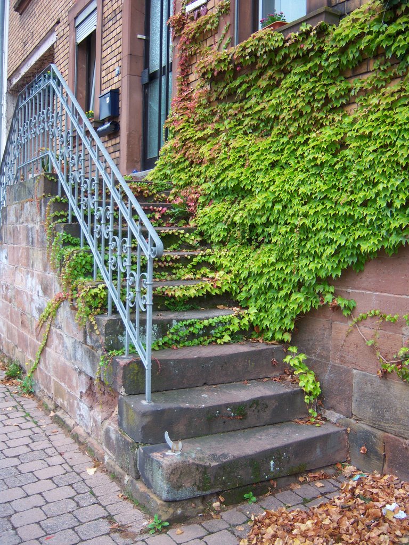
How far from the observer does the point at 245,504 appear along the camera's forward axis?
9.64 ft

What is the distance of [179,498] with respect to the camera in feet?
9.00

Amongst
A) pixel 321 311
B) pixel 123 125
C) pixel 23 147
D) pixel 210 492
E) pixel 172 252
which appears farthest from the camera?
pixel 123 125

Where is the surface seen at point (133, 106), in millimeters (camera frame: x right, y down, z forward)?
(-1011, -2360, 7070)

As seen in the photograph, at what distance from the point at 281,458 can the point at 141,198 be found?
318 centimetres

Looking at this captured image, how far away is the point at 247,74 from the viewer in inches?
178

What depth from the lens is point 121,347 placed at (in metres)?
3.46

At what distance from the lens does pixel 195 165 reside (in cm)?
518

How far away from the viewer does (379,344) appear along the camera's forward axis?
3.28m

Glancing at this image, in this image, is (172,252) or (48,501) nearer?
(48,501)

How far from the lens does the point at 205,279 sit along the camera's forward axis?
4.32 m

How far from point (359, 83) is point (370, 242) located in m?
1.16

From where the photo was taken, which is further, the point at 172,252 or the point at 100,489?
the point at 172,252

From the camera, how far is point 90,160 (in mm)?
4098

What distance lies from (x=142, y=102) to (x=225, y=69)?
2.70m

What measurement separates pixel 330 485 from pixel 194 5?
5104 mm

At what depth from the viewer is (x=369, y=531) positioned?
2.59m

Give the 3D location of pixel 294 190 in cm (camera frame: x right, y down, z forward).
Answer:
(68, -62, 374)

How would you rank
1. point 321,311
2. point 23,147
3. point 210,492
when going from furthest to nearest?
point 23,147, point 321,311, point 210,492

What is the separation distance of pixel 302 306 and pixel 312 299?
0.30 ft

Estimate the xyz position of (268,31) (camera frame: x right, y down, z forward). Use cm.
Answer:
(53, -201, 414)

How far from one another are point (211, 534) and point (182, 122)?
13.6ft

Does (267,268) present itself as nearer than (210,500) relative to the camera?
No
